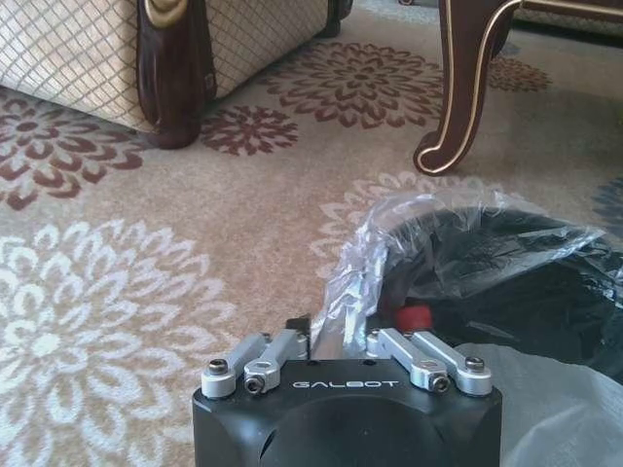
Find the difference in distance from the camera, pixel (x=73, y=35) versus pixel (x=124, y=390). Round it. Roughly 20 cm.
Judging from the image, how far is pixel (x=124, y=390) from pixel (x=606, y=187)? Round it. Roughly 89 cm.
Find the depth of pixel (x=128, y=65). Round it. Roughly 60 cm.
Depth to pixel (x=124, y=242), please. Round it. Roughly 57 cm.
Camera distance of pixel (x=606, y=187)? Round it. Roughly 74 cm.
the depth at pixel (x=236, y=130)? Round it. Roughly 82 cm.
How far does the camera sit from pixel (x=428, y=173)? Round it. Roughly 74 cm.
